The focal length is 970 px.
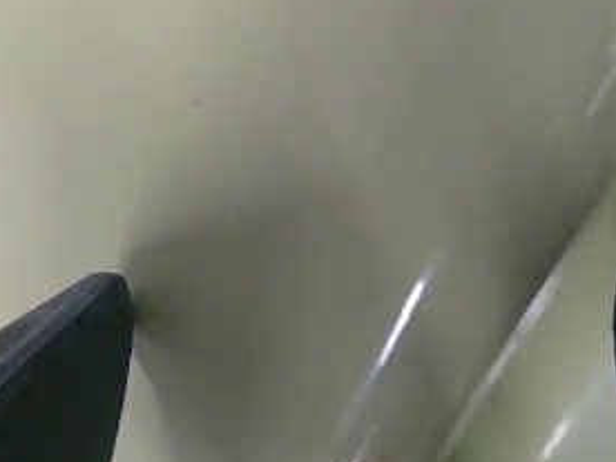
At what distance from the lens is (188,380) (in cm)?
14.6

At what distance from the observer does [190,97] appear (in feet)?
0.456

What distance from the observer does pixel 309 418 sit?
0.139 m

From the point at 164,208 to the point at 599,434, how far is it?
12.7cm

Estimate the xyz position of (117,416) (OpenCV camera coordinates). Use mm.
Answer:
(-27, 26, 142)

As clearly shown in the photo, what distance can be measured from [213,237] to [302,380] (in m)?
0.024

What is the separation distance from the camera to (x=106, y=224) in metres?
0.148

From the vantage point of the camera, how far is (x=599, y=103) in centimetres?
11.7

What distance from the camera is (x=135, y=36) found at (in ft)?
0.464

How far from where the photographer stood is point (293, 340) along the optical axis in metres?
0.138

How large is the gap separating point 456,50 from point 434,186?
0.018m

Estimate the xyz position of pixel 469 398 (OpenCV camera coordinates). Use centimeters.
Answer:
(2.2, 2.2, 13.0)

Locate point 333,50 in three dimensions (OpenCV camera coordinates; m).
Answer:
(0.004, -0.024, 0.129)

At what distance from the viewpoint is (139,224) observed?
0.145 m

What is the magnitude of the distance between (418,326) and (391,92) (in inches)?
1.24

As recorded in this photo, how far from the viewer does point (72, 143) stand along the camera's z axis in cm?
14.9

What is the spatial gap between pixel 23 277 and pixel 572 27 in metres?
0.093

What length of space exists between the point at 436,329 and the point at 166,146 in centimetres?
4.7
